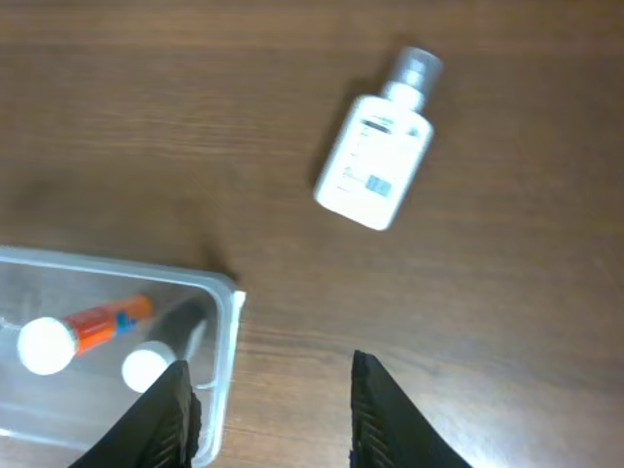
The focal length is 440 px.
Suppose a calibration error shifted a marker from the white bottle at pixel column 383, row 139 to the white round cap at pixel column 46, row 338. In which direction is the shift, right or left? Answer: left
Of the white bottle at pixel column 383, row 139 and the white round cap at pixel column 46, row 338, how many sit further right in the photo than the white round cap at pixel column 46, row 338: one or none? Answer: one
Is the statement that the white round cap at pixel column 46, row 338 outsizes the white bottle at pixel column 383, row 139 in real life untrue? Answer: yes
Which would use up less space in a suitcase: the white bottle at pixel column 383, row 139 or the white round cap at pixel column 46, row 338? Answer: the white round cap
